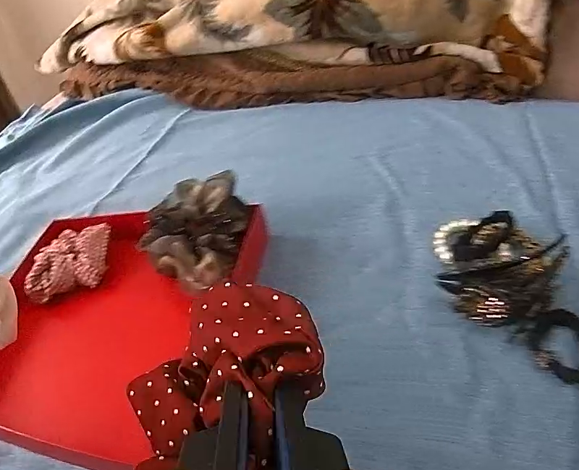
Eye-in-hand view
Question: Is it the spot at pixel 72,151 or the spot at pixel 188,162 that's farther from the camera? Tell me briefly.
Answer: The spot at pixel 72,151 is deeper.

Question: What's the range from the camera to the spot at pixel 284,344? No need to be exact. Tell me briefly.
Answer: Estimated at 0.12 m.

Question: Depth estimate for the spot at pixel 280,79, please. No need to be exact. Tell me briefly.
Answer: Around 0.61 m.

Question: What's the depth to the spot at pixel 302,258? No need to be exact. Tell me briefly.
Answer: The depth is 0.38 m.

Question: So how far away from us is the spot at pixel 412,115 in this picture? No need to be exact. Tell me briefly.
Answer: That's 0.53 m.

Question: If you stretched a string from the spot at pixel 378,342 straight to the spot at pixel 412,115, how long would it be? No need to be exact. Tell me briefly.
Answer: About 0.34 m, straight-line.

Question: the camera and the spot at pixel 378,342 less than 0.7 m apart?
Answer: Yes

